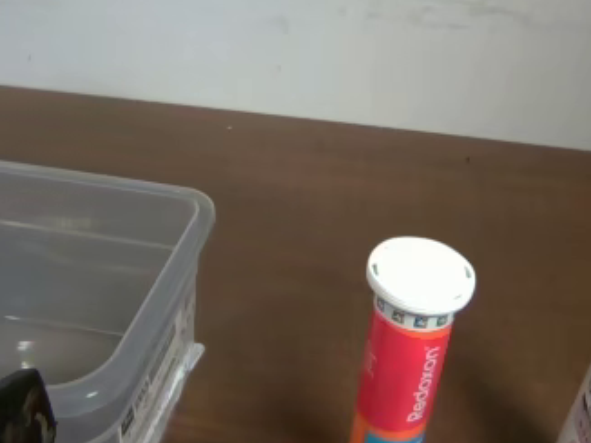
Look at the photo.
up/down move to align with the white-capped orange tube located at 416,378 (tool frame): 2.6 in down
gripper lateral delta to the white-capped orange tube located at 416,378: 1.0 in right
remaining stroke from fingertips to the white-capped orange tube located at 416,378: 3.0 in
